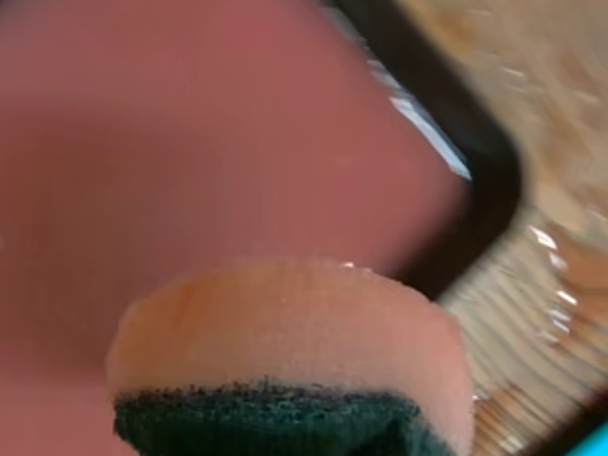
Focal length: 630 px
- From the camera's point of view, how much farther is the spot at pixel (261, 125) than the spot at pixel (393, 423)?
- 161 mm
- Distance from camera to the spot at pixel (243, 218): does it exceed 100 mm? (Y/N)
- Y
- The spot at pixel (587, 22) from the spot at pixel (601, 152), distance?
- 52 mm
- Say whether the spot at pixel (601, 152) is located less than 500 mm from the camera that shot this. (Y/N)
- Y
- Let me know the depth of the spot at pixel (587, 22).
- 265 mm
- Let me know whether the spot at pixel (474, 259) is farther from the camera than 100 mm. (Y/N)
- Y
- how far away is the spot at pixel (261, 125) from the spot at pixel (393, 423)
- 175 mm
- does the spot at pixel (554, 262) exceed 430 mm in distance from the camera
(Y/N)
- N
